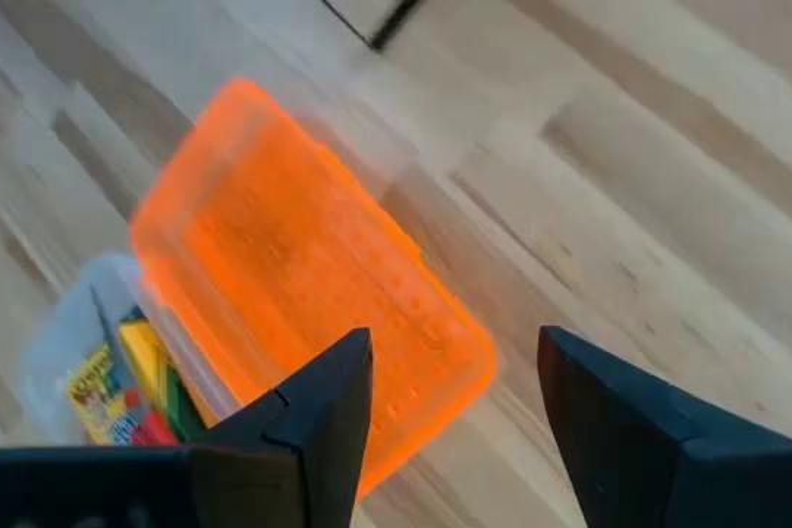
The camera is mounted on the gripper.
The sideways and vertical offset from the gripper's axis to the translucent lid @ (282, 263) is 9.3 centimetres to the left and 4.3 centimetres down.
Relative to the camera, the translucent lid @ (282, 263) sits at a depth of 28.7 centimetres.
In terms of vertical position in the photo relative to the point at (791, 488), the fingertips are further up.
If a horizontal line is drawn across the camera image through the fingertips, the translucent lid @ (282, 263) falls above it.
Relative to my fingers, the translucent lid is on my left.
